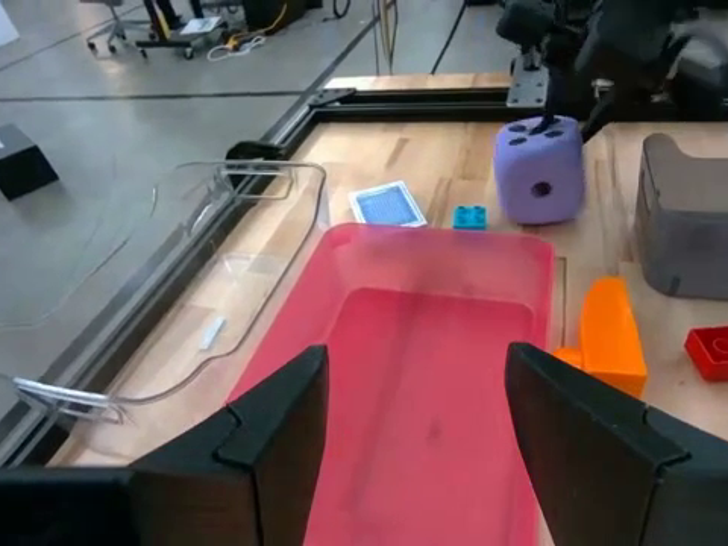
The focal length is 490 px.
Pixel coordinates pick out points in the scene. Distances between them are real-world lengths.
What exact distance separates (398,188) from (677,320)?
29.7 cm

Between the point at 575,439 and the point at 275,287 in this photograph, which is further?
the point at 275,287

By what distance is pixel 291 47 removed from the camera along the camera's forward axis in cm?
388.2

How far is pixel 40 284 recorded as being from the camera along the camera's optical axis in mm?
2105

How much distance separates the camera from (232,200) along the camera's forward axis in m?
0.585

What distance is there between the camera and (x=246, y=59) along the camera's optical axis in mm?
3827

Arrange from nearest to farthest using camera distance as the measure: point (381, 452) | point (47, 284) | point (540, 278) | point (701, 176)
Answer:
point (381, 452) → point (540, 278) → point (701, 176) → point (47, 284)

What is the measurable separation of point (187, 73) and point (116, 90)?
551 millimetres

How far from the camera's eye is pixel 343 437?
1.133 ft

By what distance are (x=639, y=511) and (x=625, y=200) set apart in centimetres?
50.4

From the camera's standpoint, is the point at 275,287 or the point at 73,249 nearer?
the point at 275,287

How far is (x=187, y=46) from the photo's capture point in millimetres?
4147

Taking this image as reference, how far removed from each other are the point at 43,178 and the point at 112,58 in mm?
2178

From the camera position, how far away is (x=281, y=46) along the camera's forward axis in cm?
395.1

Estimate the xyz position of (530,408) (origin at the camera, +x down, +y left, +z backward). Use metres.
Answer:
(0.026, -0.031, -0.091)

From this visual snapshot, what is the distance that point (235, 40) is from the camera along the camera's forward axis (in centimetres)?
420.8

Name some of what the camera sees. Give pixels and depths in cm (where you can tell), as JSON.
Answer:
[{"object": "blue card", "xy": [385, 205], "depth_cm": 52.2}, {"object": "small blue brick", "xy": [470, 220]}, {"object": "pink tray", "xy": [417, 349], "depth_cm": 39.3}]

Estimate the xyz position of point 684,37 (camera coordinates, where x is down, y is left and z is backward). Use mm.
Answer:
(-165, -224, -336)
